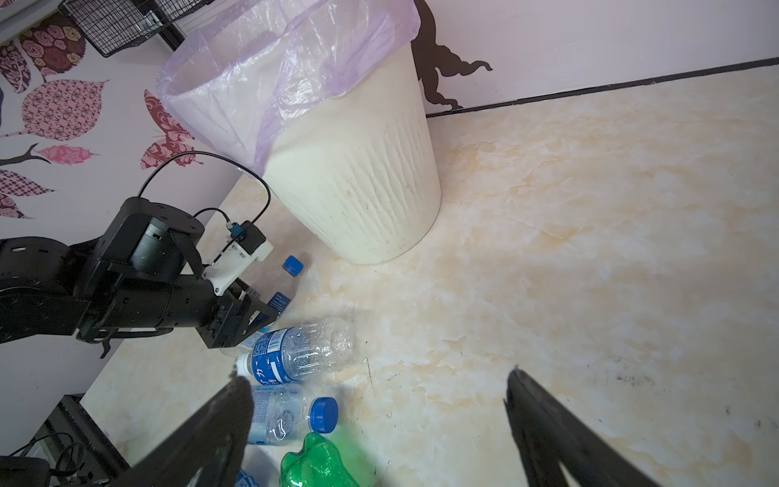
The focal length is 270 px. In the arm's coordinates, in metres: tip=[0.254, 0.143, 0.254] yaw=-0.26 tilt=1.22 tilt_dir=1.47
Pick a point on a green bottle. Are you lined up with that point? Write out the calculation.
Green bottle: at (312, 467)
Spot straight below the gripper: (474, 449)
Error right in the image: about -0.154 m
Error up in the image: about -0.011 m
Image right, in the arm's axes = (cos(yaw), sin(yaw)) = (cos(-0.26), sin(-0.26)) = (0.966, -0.257)
Image up, in the arm's axes = (-sin(yaw), cos(yaw)) = (0.257, 0.966)
Move = error right * image right + error up * image up = -0.154 * (0.966, -0.257) + (-0.011) * (0.257, 0.966) = (-0.152, 0.029) m
Target = tip + move = (0.254, 0.143) + (-0.152, 0.029) = (0.102, 0.172) m
Length of the move = sqrt((-0.152)^2 + 0.029^2) = 0.155 m
Lined up (within 0.02 m)? 0.155 >= 0.02, so no
